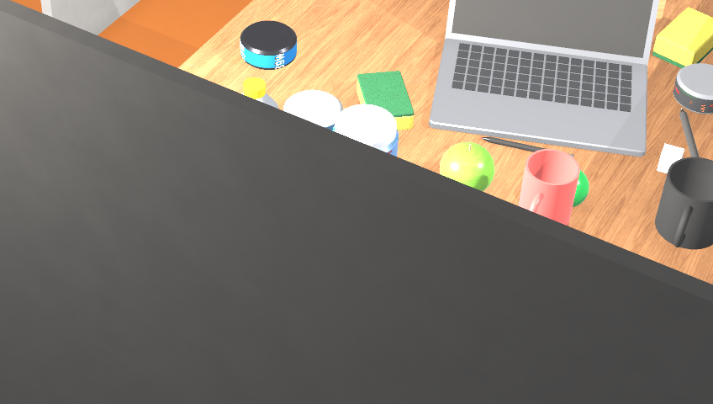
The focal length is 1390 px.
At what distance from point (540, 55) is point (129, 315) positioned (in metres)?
0.795

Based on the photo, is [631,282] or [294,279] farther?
[294,279]

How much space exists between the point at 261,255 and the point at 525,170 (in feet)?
1.479

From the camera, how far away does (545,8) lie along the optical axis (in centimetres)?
211.0

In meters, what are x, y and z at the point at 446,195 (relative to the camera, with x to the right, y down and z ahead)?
(0.082, -0.006, 1.280)

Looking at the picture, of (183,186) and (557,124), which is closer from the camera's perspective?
(183,186)

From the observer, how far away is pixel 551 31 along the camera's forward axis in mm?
2120

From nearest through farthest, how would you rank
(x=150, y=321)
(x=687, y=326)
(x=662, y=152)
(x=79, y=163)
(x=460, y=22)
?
(x=687, y=326)
(x=79, y=163)
(x=150, y=321)
(x=662, y=152)
(x=460, y=22)

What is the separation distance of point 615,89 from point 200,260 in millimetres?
804

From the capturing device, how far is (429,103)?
80.52 inches

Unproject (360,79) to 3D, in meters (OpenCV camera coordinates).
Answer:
(0.005, -0.178, 2.029)

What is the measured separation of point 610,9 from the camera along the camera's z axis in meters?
2.098

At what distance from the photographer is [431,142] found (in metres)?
1.982

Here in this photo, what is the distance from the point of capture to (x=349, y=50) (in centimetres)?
213.0

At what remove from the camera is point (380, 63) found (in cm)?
211.0

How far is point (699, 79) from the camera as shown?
205.9 centimetres

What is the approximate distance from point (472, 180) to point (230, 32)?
510mm
